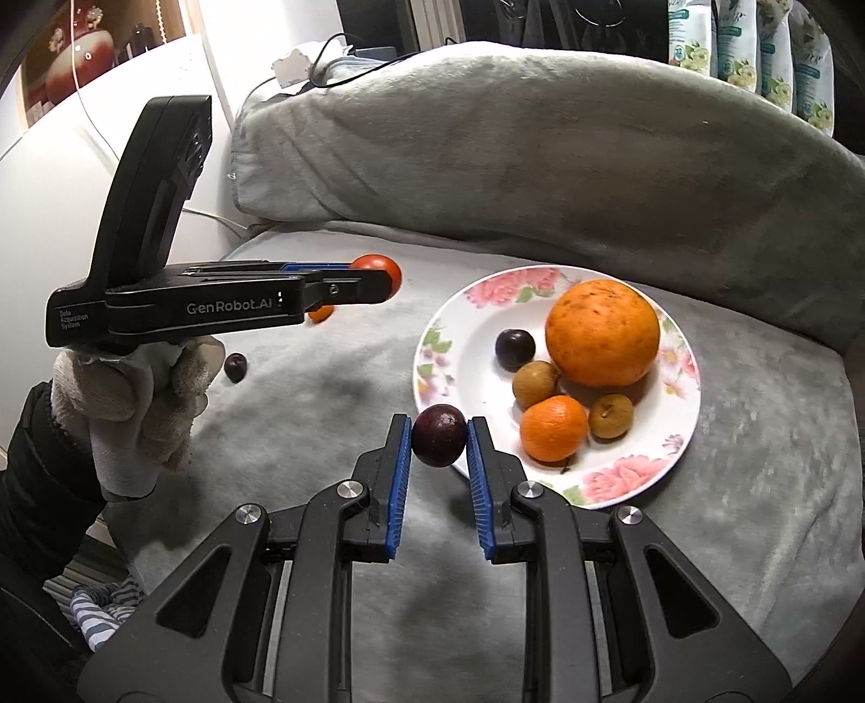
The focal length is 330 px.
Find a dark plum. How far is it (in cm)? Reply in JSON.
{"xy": [235, 367], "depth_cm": 25.7}
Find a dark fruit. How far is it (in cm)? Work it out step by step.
Location: (439, 433)
Opposite edges: (439, 404), (439, 467)
Size in the image = 467 - 404 = 63 px
True size ≈ 2.4 cm
Depth = focal length × true size / size in the image = 330 × 2.4 / 63 = 12.6 cm
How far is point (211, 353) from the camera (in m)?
0.145
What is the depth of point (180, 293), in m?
0.088
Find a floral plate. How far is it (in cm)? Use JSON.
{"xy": [458, 372], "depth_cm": 20.8}
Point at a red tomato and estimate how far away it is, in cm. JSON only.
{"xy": [371, 259], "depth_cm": 18.3}
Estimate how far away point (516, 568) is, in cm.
13.4
